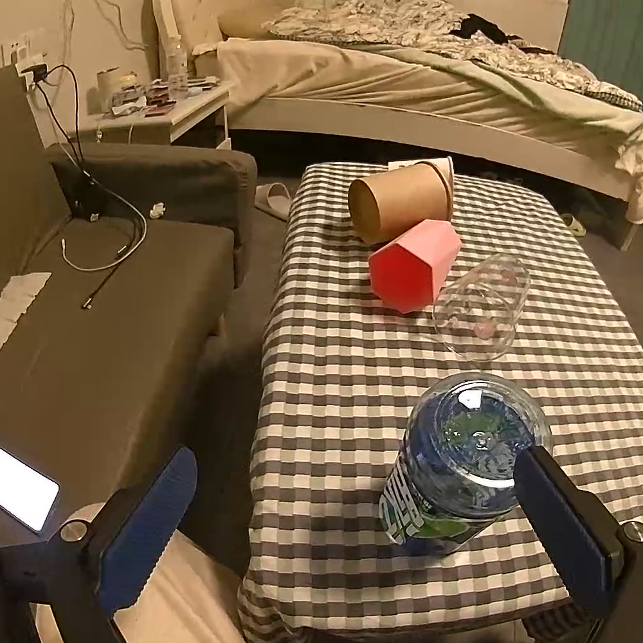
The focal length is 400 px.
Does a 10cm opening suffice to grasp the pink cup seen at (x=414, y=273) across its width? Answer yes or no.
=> Yes.
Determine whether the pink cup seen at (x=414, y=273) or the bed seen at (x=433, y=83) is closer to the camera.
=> The pink cup.
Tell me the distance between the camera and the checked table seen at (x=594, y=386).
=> 32.6cm.
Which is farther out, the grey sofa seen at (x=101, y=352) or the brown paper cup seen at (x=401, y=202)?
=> The grey sofa.
